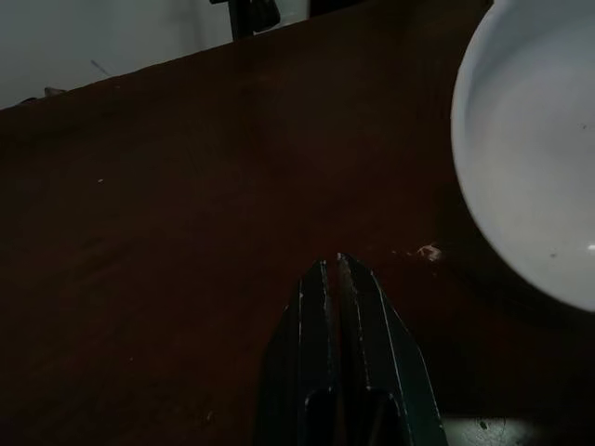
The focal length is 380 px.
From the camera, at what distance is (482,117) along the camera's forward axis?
0.479ft

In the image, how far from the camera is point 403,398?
0.07 metres

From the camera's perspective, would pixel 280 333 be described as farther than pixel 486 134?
No

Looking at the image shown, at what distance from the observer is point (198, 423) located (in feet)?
0.49

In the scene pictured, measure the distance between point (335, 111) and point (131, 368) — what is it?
0.24 m

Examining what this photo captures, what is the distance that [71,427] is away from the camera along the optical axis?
0.15 m

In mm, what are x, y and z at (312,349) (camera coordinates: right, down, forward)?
(2, 23, 71)

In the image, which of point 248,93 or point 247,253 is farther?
point 248,93

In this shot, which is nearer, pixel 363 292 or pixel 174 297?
pixel 363 292

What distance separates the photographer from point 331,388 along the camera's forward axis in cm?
6.5

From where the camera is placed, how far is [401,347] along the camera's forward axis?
7.4 cm

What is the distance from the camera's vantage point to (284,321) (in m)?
0.08

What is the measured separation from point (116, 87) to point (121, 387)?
307mm

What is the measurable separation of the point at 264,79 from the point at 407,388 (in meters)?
0.35

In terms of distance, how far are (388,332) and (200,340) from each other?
0.12 meters

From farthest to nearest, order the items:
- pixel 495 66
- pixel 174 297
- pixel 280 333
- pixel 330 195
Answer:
pixel 330 195
pixel 174 297
pixel 495 66
pixel 280 333

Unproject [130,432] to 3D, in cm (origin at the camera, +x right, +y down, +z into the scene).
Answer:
(-6.7, 8.0, 14.9)

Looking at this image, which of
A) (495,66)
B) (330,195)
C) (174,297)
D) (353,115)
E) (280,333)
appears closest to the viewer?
(280,333)

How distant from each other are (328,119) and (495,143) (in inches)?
6.65

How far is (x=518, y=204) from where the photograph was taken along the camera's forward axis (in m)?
0.15

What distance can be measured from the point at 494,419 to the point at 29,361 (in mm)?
198

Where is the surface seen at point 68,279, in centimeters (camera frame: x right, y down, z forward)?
(-12.6, 2.8, 20.3)

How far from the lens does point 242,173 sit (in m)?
0.26
